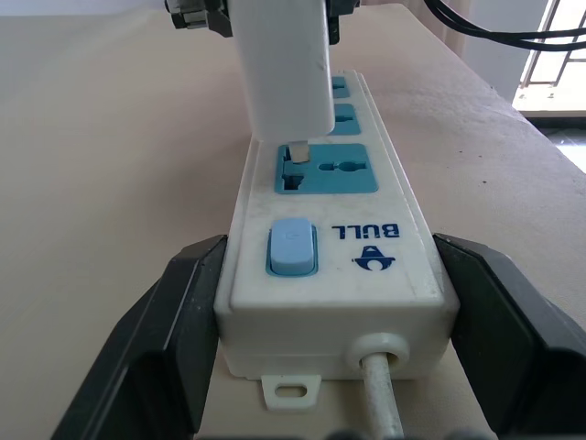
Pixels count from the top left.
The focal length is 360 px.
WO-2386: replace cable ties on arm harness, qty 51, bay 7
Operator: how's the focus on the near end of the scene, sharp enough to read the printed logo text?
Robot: Yes, the logo text is clear enough to read, though it appears upside down.
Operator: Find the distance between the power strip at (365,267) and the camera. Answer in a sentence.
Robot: The power strip at (365,267) sits about 0.089 meters away.
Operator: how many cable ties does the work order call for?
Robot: 51 cable ties
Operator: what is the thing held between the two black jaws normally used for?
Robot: powering several devices from one outlet
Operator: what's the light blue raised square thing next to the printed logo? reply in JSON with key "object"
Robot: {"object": "power switch"}
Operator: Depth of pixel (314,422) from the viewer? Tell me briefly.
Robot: 0.092 meters from the camera.
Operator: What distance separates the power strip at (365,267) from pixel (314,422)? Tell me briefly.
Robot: approx 0.042 meters
